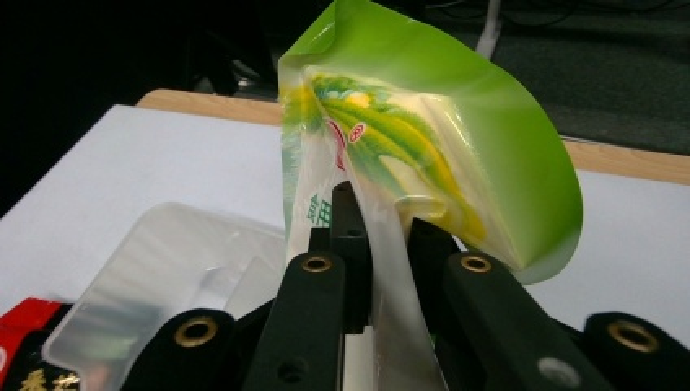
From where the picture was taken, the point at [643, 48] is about 1.309 m away.
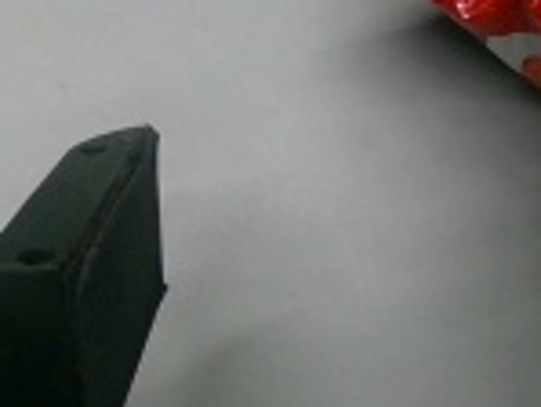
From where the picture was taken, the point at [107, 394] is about 0.082 m away.
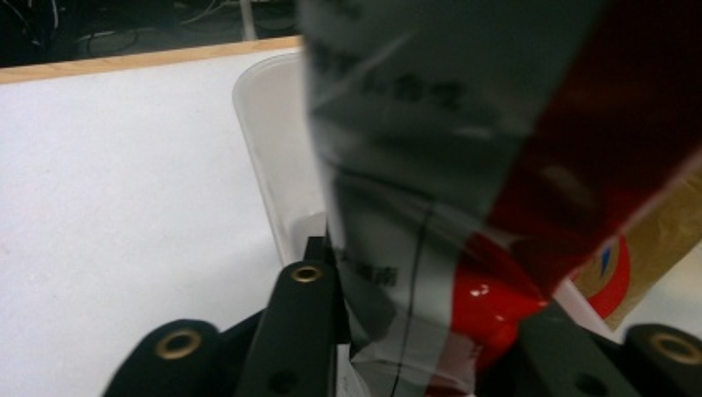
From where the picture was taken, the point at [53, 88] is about 0.261 m away.
